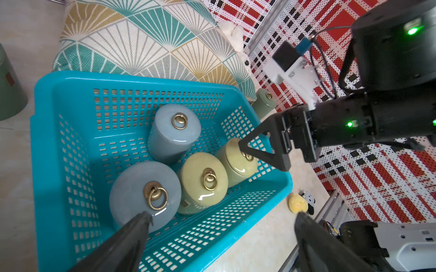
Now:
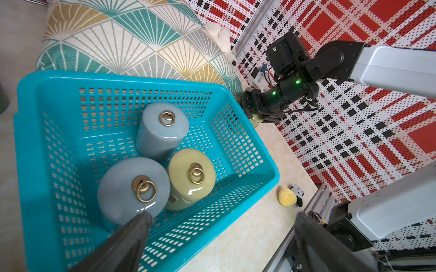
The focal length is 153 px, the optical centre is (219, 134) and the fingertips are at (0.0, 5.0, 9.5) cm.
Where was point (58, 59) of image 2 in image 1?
[74, 60]
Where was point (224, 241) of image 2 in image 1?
[232, 248]
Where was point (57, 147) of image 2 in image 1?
[71, 149]
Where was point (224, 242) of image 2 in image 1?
[233, 249]
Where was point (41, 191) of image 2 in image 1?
[54, 192]
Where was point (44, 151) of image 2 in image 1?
[58, 152]
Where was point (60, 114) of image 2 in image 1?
[75, 114]
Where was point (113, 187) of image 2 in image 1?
[125, 192]
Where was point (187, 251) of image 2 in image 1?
[199, 263]
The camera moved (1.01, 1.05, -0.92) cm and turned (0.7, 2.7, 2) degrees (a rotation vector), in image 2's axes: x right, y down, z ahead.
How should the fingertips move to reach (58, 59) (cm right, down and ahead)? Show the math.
In image 1: (74, 60)
Lens distortion: small
With the camera's turn undone = (74, 60) rotated by (-0.7, -2.7, -2) degrees = (58, 64)
Parallax in y = 64 - 59 = 5 px, too small to triangulate
Depth ≈ 19.4 cm
Right of the camera ≈ -20.6 cm
Down from the camera ≈ -8.9 cm
From the fingertips = (right, down, depth) - fingertips = (-20.6, -8.9, 19.4) - (0.0, 5.0, 9.5) = (-20.6, -13.9, 9.9) cm
Would closing now pinch that exact spot? no
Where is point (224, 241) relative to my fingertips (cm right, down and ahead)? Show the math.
In image 1: (232, 248)
Lens distortion: small
With the camera's turn undone = (232, 248) rotated by (-0.7, -2.7, -2) degrees = (229, 250)
Parallax in y = 250 - 241 = 9 px, too small to triangulate
Depth ≈ 30.2 cm
Right of the camera ≈ 1.0 cm
Down from the camera ≈ 19.9 cm
From the fingertips = (right, down, depth) - fingertips = (1.0, 19.9, 30.2) - (0.0, 5.0, 9.5) = (1.0, 14.9, 20.7) cm
Would closing now pinch that exact spot? no
